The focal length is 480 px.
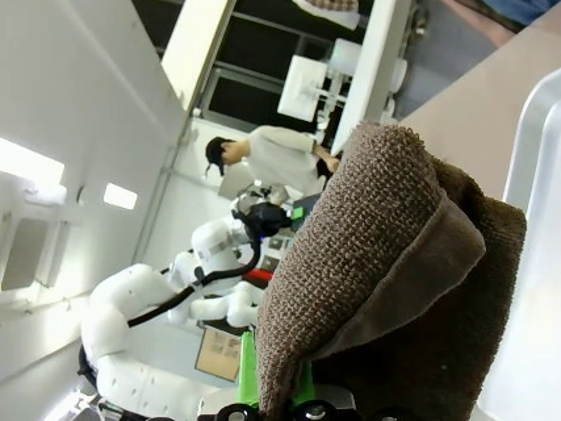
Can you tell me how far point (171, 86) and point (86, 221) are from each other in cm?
197.1

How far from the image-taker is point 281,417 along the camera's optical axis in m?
0.105

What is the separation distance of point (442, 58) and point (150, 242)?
12.421 feet

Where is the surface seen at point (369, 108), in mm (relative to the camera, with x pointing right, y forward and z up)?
(373, 1948, 422)

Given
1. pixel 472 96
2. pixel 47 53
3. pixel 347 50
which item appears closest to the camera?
pixel 472 96

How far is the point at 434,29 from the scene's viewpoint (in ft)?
12.514

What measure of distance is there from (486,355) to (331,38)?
19.441ft

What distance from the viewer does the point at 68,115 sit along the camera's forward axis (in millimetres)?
3113

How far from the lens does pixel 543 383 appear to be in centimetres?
34.2

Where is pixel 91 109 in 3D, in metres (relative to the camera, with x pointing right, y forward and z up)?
(-1.435, 3.417, 0.771)

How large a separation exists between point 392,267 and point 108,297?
101.2cm

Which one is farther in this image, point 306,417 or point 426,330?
point 426,330

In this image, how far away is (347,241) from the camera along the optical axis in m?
0.112

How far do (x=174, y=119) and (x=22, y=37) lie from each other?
3158mm

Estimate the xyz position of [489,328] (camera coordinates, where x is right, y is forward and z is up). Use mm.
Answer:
(65, 138, -36)

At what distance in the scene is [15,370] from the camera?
3.108 m

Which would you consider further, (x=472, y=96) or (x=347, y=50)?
(x=347, y=50)

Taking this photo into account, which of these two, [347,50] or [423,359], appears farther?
[347,50]

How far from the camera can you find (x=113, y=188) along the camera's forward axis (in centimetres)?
436.9

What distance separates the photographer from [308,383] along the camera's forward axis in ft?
0.368

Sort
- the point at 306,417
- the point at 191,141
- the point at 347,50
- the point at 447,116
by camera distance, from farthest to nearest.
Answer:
1. the point at 191,141
2. the point at 347,50
3. the point at 447,116
4. the point at 306,417

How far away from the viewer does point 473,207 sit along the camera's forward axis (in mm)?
133

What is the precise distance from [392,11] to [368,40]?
9.06 inches
